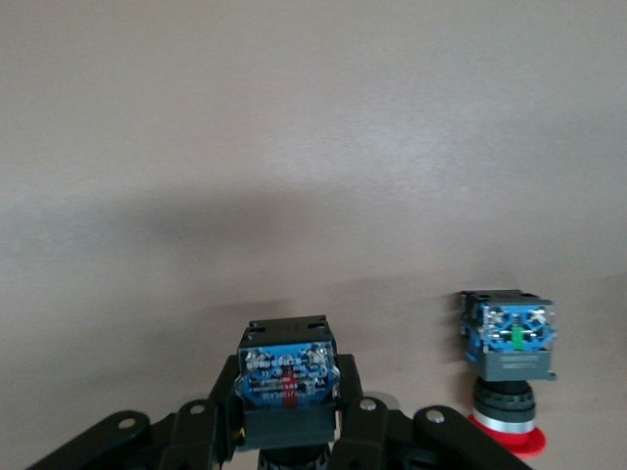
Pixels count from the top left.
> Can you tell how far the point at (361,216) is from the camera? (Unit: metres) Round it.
0.20 metres.
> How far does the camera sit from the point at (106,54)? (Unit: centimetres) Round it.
18 centimetres.
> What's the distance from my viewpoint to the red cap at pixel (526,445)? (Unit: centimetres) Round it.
18 centimetres.
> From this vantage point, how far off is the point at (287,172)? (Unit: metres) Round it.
0.19 metres.
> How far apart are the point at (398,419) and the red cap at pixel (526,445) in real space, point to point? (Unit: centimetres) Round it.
11 centimetres.
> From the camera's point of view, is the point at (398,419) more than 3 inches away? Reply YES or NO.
YES.
